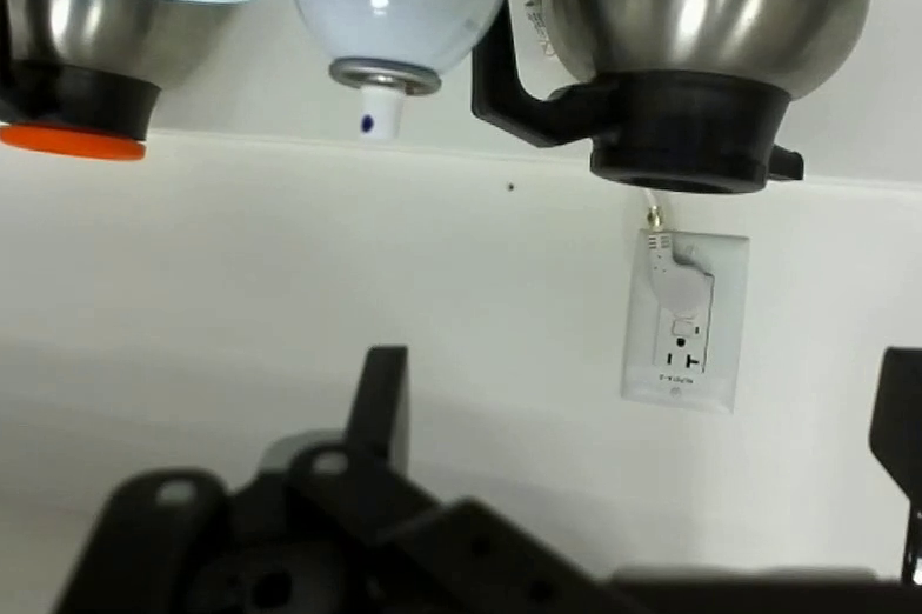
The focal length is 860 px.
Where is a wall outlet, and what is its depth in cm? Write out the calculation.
Location: (682, 358)
Endpoints: (677, 404), (693, 235)
Apparent size = √((693 − 677)² + (404 − 235)²) = 170 px
Real size ≈ 11.3 cm
Distance from the camera = focal length × real size ÷ apparent size = 860 × 11.3 ÷ 170 = 57.2 cm
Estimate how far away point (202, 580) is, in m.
0.101
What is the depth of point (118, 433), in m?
0.699
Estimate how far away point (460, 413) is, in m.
0.621
